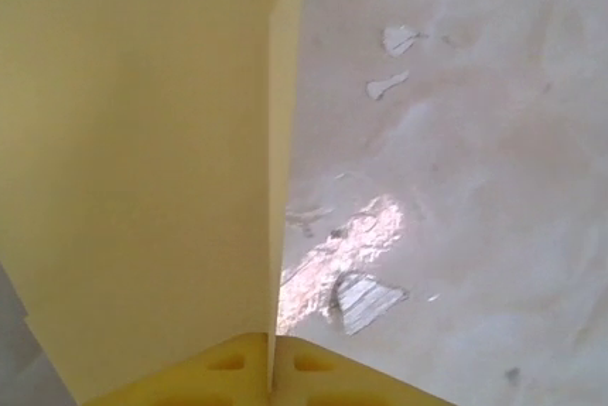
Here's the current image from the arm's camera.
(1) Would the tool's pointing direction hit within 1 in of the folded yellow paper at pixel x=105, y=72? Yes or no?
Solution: No
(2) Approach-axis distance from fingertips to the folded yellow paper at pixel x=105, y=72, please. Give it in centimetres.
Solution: 3.0
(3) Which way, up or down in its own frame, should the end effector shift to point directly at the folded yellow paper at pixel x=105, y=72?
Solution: up
